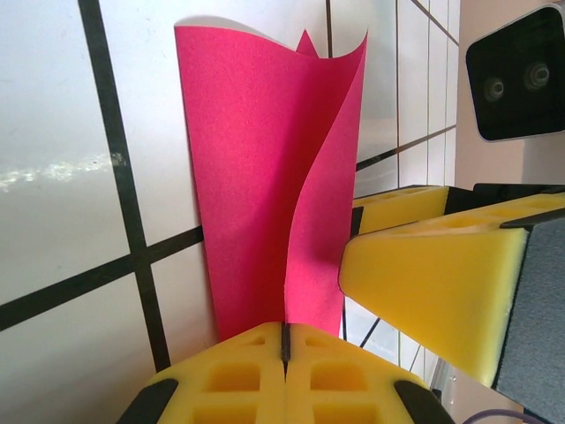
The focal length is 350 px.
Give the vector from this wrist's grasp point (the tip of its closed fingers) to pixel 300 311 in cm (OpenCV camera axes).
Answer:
(0.5, -0.4, 1.3)

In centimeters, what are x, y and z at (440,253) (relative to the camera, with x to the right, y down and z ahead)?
(3.6, 0.9, 7.9)

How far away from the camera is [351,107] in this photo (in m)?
0.119

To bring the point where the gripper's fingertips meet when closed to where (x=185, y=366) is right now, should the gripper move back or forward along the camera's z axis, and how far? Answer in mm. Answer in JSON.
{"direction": "back", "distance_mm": 26}

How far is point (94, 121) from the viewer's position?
2.49 inches

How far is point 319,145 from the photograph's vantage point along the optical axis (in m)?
0.114

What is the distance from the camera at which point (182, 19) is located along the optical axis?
0.078 meters

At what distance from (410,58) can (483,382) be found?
9.06 inches

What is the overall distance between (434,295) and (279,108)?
6.7 cm

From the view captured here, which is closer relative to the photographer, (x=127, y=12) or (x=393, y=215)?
(x=127, y=12)

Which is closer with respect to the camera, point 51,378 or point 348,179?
point 51,378

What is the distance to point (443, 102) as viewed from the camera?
0.373m

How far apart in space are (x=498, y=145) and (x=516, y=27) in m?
0.462

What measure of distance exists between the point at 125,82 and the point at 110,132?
0.010 meters

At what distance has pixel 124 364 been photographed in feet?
0.234

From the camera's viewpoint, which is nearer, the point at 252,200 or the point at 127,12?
the point at 127,12

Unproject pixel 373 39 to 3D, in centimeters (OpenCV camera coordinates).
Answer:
(4.9, -9.1, 18.1)

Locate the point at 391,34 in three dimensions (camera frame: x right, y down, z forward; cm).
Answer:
(6.5, -10.6, 20.5)

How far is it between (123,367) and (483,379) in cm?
7.6

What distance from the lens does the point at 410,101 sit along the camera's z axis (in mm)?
251

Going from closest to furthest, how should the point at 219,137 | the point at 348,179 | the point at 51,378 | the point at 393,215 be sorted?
the point at 51,378 < the point at 219,137 < the point at 348,179 < the point at 393,215

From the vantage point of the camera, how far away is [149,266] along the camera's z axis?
7.5 cm

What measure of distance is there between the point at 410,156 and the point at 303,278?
0.193 m

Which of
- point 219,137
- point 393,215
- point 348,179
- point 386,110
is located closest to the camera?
point 219,137

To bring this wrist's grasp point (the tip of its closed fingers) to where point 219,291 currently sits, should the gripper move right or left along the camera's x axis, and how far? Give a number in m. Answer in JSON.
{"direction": "left", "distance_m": 0.018}

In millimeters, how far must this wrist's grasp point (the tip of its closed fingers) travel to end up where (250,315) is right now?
13

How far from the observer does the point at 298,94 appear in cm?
11.2
